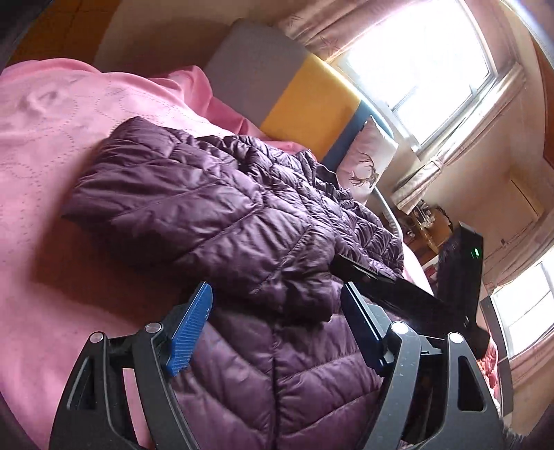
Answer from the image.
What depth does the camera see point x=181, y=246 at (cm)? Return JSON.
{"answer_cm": 13.4}

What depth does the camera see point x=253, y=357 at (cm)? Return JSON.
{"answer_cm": 13.4}

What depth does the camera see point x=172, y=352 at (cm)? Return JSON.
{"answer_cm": 6.3}

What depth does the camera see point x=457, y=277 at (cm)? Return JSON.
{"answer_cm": 13.0}

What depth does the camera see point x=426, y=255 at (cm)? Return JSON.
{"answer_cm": 187.8}

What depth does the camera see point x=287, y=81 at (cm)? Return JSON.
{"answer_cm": 79.4}

